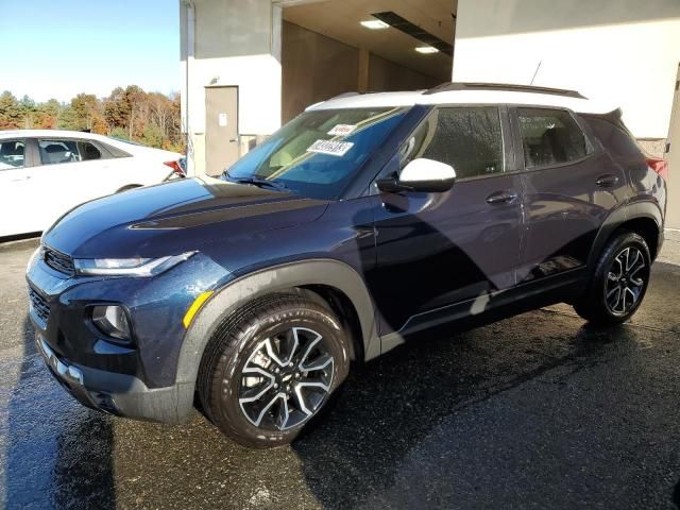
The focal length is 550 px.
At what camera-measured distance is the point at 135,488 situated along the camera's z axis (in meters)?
2.42

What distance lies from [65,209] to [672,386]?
7.18 meters

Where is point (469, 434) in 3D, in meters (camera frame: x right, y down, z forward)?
(0.67, 0.93, 2.86)

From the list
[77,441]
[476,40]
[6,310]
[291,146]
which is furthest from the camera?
[476,40]

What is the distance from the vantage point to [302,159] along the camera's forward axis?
333 centimetres

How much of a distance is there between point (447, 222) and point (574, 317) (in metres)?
2.25

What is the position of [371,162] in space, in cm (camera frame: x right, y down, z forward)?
(17, -50, 297)

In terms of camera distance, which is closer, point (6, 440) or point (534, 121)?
point (6, 440)

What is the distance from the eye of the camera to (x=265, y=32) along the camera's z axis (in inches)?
469

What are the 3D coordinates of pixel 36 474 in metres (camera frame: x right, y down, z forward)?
(-1.38, 1.00, 2.52)

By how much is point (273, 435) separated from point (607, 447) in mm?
1659

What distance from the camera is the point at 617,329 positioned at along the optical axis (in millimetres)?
4387

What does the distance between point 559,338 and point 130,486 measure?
3.18m

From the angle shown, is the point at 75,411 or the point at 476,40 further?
the point at 476,40

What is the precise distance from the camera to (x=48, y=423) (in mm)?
2965

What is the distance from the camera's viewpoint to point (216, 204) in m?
2.78

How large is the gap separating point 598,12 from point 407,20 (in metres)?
6.54

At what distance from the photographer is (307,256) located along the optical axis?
2617 mm

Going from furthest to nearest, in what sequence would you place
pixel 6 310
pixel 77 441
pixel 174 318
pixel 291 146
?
1. pixel 6 310
2. pixel 291 146
3. pixel 77 441
4. pixel 174 318

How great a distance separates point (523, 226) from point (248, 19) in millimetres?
10502

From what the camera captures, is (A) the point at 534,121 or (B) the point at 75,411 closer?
(B) the point at 75,411

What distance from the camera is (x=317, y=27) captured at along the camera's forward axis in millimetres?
15133

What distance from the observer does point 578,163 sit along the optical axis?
3791 mm
